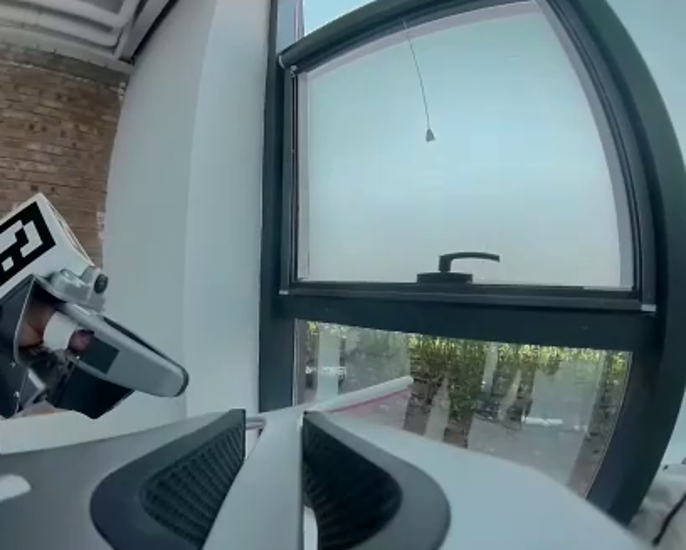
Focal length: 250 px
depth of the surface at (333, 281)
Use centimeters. 68.7
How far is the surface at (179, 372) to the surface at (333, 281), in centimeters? 55.2
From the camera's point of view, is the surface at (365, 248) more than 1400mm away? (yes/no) no
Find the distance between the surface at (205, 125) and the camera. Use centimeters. 54.1
